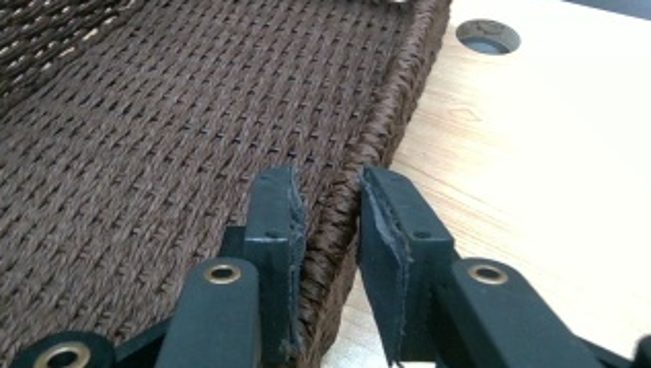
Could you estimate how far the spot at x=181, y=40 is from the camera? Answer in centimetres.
32.1 centimetres
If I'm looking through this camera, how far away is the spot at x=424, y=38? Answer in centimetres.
19.6 centimetres
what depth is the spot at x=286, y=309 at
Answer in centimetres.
7.6 centimetres
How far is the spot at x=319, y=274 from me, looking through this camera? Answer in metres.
0.095 metres
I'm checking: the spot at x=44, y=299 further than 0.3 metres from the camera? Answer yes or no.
No
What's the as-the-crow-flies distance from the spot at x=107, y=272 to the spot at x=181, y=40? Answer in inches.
7.5 inches
